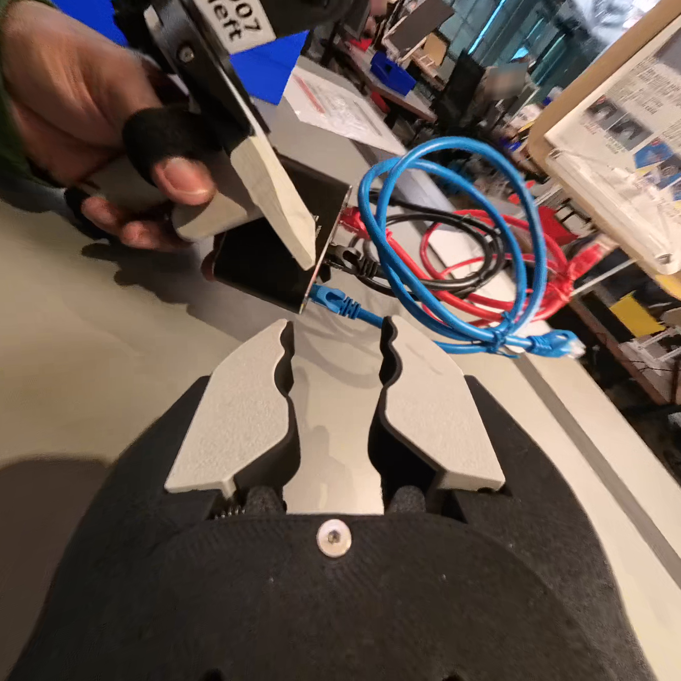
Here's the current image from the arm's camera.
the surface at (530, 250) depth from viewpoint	128 cm
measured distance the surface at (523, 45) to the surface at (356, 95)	694 cm
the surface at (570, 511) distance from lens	6 cm
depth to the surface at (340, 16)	16 cm
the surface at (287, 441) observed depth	7 cm
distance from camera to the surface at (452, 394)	8 cm
